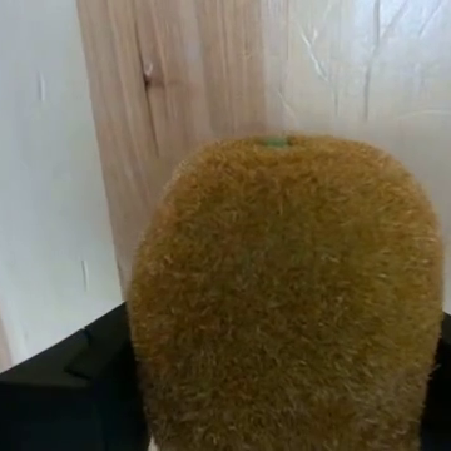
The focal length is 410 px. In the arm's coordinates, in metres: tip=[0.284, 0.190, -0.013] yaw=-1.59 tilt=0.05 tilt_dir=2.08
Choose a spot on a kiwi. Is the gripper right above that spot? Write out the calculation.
Kiwi: at (285, 295)
Going straight down, the gripper lands at: (271, 296)
Gap right in the image ≈ 0.000 m
Gap up in the image ≈ 0.023 m
Image right, in the arm's axes = (cos(yaw), sin(yaw)) = (cos(-1.59), sin(-1.59)) = (-0.019, -1.000)
Image up, in the arm's axes = (-sin(yaw), cos(yaw)) = (1.000, -0.019)
Move = gap right × image right + gap up × image up = 0.000 × (-0.019, -1.000) + 0.023 × (1.000, -0.019) = (0.023, 0.000) m
Target = tip + move = (0.284, 0.190) + (0.023, 0.000) = (0.307, 0.190) m
Length of the move = √(0.023² + 0.000²) = 0.023 m
Lined up (within 0.02 m)? 0.023 ≥ 0.02, so no
